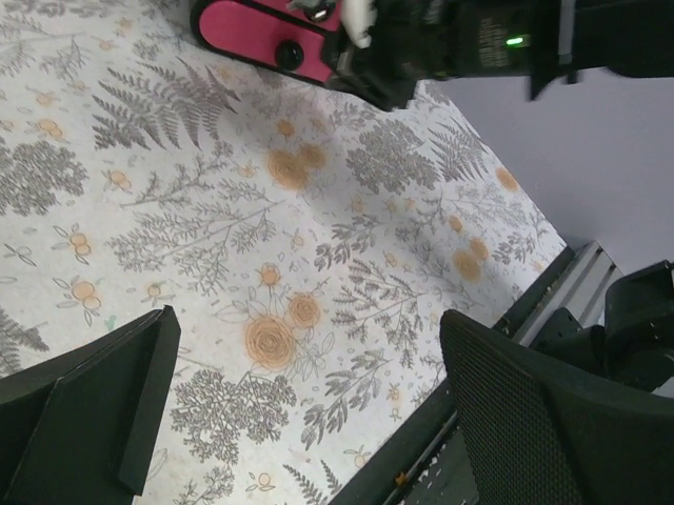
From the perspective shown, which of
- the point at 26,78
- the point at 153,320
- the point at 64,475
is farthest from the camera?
the point at 26,78

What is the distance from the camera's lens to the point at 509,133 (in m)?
0.70

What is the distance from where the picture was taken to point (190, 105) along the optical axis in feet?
1.30

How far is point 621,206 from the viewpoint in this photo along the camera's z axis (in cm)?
66.8

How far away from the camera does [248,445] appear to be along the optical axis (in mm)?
279

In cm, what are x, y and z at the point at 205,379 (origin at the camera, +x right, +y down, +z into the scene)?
(-8.4, 8.2, 28.5)

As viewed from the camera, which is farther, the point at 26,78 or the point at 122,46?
the point at 122,46

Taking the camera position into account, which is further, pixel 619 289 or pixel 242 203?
pixel 619 289

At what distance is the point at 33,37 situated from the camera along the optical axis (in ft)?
1.12

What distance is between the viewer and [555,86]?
661 mm

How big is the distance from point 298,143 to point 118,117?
6.63 inches

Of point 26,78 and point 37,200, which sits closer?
point 37,200

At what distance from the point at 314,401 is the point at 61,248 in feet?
0.64

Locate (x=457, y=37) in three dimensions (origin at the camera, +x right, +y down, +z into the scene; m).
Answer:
(0.077, -0.138, 0.295)

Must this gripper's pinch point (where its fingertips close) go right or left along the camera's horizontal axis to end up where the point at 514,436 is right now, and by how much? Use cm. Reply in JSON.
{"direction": "right", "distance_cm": 4.7}

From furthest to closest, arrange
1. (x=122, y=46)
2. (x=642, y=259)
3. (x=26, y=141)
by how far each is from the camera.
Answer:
(x=642, y=259) > (x=122, y=46) > (x=26, y=141)

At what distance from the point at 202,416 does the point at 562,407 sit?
24.2 cm

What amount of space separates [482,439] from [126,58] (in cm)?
41.1

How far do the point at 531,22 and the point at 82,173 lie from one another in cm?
30.6

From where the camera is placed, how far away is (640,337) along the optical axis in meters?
0.37

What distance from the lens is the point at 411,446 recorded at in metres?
0.35

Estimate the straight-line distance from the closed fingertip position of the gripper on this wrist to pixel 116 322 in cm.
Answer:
17.9

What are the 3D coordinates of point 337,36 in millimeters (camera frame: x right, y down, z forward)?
(0, -155, 325)

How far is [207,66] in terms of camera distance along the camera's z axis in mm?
435

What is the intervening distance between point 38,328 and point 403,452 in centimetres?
26.3

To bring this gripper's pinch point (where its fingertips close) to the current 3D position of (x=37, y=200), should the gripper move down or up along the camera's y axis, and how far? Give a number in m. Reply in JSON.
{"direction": "up", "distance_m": 0.054}

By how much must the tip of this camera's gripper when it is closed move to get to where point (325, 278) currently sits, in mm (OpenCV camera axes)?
(0, 2, 234)
